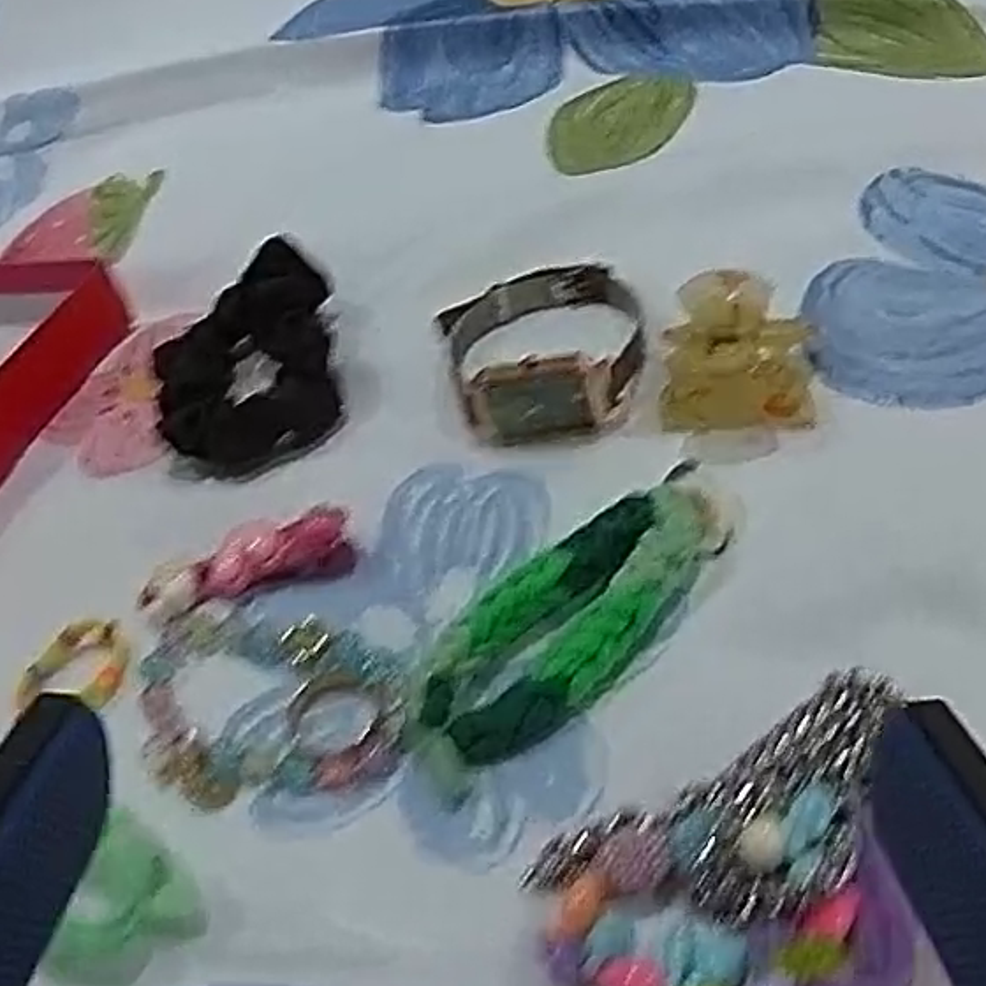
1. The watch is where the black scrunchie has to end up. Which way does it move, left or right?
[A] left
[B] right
B
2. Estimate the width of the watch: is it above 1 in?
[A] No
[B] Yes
B
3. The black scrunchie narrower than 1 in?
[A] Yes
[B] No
B
